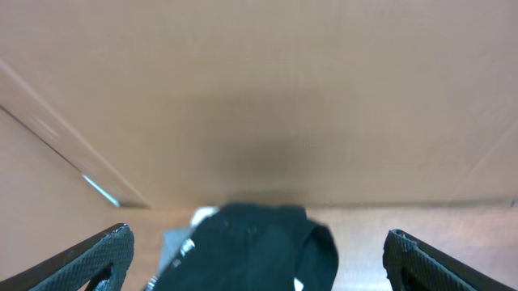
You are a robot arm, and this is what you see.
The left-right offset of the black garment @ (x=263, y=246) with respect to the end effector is 0.5 cm right.
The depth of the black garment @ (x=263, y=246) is 34.6 cm.
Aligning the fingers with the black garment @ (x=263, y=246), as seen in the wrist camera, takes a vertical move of 19.9 cm down.
